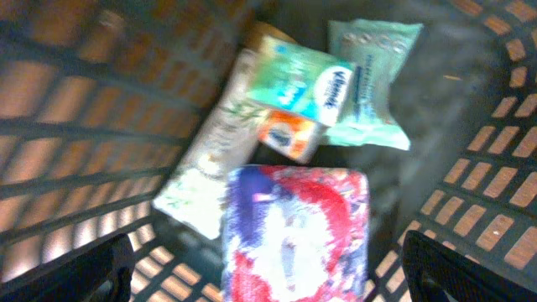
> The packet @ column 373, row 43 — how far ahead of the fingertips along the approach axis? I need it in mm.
roughly 184 mm
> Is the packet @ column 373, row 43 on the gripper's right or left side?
right
